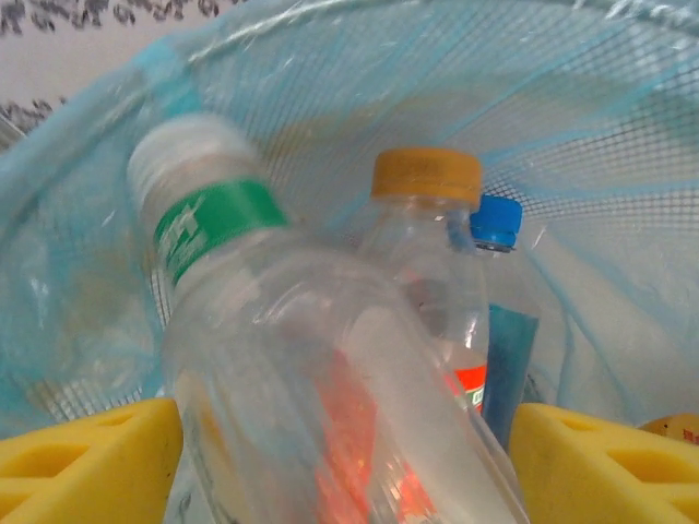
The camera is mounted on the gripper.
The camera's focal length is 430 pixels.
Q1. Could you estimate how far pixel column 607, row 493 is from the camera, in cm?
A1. That's 6.2 cm.

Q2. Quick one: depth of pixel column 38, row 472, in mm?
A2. Maybe 72 mm.

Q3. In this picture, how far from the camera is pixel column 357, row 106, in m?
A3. Looks like 0.156 m.

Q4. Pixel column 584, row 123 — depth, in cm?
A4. I'd say 15.4 cm.

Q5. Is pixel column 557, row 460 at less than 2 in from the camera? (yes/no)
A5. No.

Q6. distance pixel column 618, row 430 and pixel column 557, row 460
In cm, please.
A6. Looks like 1.2 cm.

